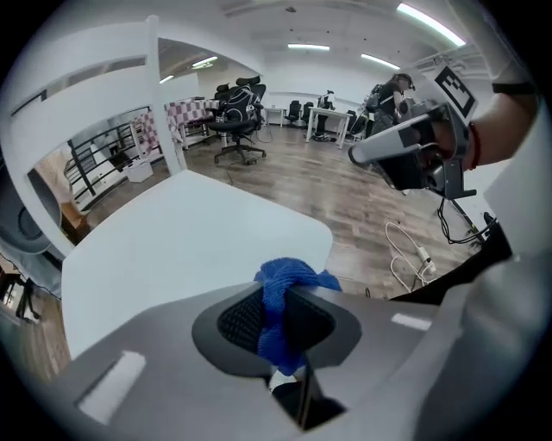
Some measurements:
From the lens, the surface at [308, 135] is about 2.609m away.
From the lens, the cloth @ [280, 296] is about 0.088m away.
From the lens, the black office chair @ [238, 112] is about 1.245m away.
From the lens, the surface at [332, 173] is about 1.404m away.
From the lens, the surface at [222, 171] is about 1.282m away.
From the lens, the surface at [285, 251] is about 0.157m away.
